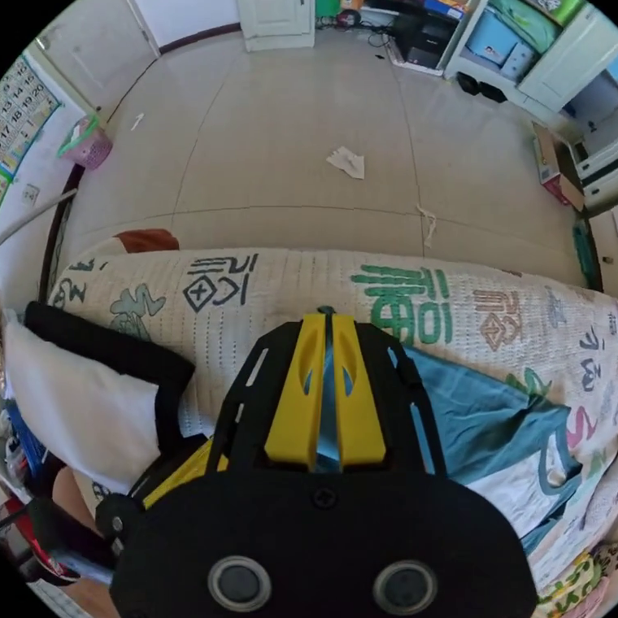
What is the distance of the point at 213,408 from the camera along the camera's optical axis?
172 mm

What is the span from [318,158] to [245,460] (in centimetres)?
78.6

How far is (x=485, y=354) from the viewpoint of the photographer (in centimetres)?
17.1

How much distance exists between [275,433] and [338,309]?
0.124 m

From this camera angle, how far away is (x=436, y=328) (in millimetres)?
175

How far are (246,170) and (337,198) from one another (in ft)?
0.992

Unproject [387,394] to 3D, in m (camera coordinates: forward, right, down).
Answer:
(0.071, 0.027, 0.029)

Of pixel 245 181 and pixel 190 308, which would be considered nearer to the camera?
pixel 190 308

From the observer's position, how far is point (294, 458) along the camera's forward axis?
57 mm

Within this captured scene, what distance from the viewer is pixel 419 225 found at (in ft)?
2.022

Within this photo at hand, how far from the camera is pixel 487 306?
17.8cm

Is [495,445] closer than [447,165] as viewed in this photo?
Yes

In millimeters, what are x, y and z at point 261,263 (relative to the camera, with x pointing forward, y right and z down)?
(190, -41, -39)

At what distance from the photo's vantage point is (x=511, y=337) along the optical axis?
0.172 metres

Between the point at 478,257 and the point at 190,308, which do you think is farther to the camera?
the point at 478,257

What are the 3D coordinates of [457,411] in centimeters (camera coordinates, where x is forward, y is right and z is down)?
(16.7, 13.5, 9.3)

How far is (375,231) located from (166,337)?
59.3 cm

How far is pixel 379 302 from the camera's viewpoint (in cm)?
17.7

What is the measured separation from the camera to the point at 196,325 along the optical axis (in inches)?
6.96

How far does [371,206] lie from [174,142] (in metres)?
0.781

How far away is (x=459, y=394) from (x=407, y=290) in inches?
4.21
